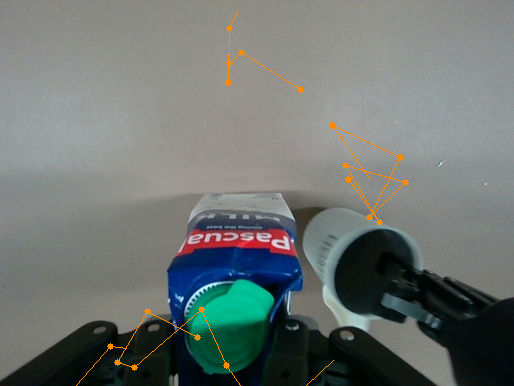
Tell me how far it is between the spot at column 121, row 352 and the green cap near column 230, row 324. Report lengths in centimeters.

3.8 cm

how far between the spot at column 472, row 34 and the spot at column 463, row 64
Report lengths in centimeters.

3.3 cm

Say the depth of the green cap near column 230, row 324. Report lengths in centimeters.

11.0 cm

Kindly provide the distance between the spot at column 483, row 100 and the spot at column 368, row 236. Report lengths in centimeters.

25.3 cm

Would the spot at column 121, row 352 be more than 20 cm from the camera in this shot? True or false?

false

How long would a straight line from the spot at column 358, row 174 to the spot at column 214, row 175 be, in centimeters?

16.9 cm

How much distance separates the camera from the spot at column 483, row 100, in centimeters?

36.8 cm

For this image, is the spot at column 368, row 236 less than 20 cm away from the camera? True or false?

false

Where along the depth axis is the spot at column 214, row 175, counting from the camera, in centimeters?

35.0 cm

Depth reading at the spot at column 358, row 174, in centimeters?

36.7 cm

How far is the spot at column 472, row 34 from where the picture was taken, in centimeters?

35.4 cm

